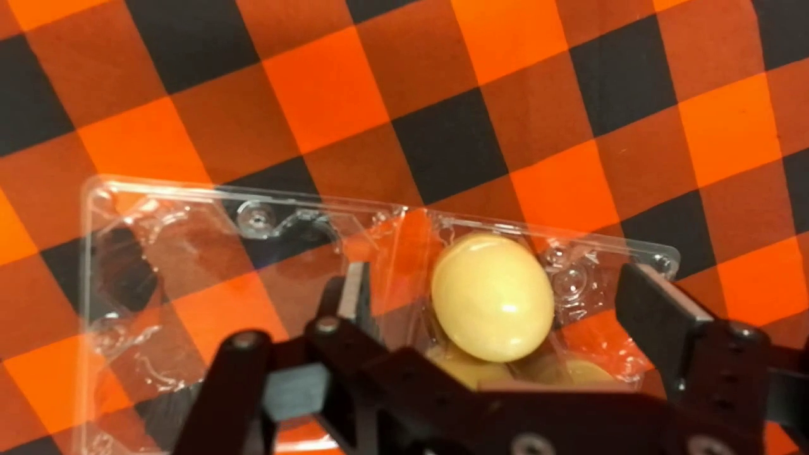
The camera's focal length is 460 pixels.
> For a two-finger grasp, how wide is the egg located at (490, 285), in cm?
4.3 cm
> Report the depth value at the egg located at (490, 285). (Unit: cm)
16.1 cm
